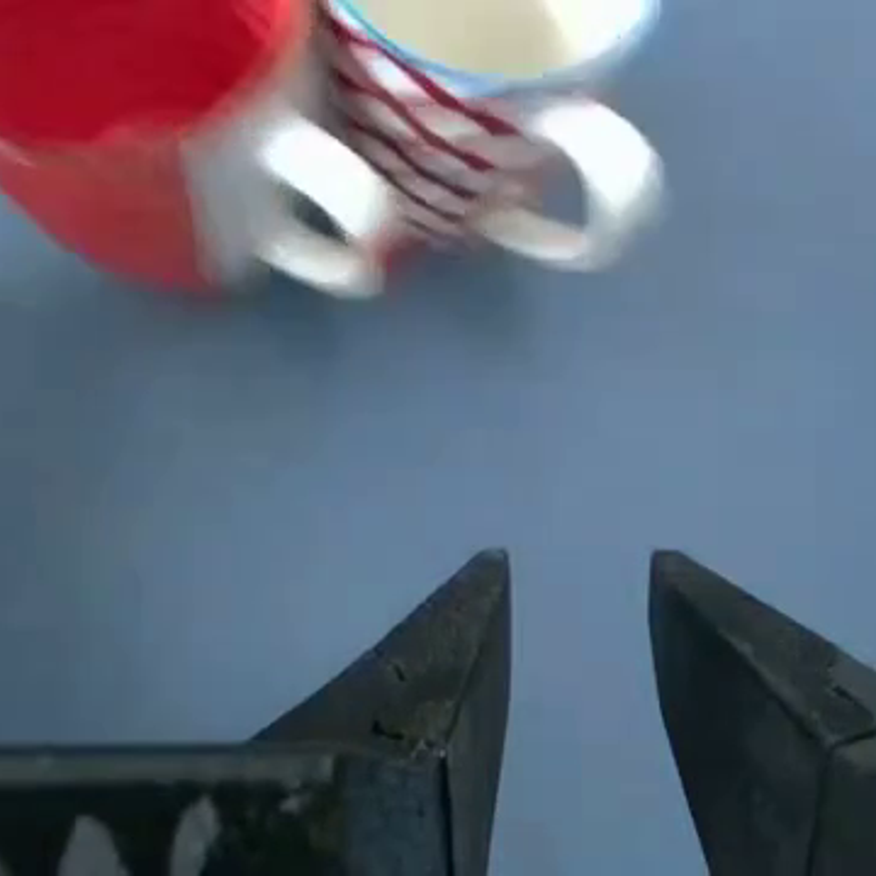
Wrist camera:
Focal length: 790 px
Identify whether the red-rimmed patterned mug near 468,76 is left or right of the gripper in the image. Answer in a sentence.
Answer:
In this image, the red-rimmed patterned mug near 468,76 sits on the gripper's left.
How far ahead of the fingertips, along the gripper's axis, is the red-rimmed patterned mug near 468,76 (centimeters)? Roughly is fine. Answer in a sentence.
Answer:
The forward offset of the red-rimmed patterned mug near 468,76 from the gripper's fingertips along the tool axis is 9cm.
